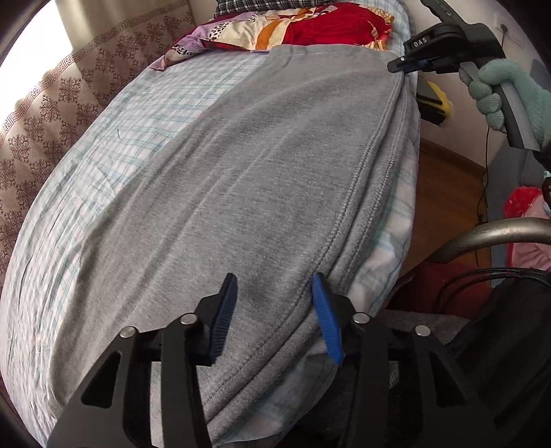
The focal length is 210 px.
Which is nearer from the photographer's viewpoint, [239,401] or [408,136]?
[239,401]

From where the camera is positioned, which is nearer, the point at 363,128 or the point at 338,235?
the point at 338,235

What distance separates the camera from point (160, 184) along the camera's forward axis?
20.1 cm

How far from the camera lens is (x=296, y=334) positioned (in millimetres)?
105

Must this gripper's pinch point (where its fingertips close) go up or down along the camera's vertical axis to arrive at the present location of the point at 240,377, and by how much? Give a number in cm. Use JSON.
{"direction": "down", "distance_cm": 4.7}

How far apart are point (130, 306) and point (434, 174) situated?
48.54 inches

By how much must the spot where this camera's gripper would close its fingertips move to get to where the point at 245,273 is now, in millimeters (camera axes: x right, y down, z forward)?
(-17, -5, 3)

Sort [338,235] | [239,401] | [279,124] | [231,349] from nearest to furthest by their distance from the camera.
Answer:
1. [239,401]
2. [231,349]
3. [338,235]
4. [279,124]

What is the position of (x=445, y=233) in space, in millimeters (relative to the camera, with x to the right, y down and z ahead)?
(760, 30, 706)

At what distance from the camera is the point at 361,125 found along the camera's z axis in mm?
168

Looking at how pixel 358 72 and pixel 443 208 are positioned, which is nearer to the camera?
pixel 358 72

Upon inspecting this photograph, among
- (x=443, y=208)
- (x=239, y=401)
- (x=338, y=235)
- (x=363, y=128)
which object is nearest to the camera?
(x=239, y=401)

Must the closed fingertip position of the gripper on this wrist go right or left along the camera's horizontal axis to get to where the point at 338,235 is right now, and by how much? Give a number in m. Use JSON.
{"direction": "right", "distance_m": 0.041}

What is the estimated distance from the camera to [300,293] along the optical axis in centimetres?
11.7

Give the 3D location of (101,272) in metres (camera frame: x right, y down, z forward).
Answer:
(-0.190, 0.051, 0.174)

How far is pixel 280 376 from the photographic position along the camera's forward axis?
0.306 feet

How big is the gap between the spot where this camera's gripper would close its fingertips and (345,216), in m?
0.063

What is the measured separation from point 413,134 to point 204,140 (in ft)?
0.756

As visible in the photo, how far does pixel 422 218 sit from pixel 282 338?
924 mm

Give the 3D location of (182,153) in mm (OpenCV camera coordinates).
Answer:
(-103, -82, 215)

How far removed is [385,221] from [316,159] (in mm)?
74

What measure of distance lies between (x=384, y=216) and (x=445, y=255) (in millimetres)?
149

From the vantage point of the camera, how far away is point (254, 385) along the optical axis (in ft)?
0.293

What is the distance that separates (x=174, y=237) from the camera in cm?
16.6

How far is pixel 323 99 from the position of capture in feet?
0.659

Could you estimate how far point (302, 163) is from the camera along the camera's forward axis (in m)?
0.164

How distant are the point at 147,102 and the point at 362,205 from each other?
1.632 feet
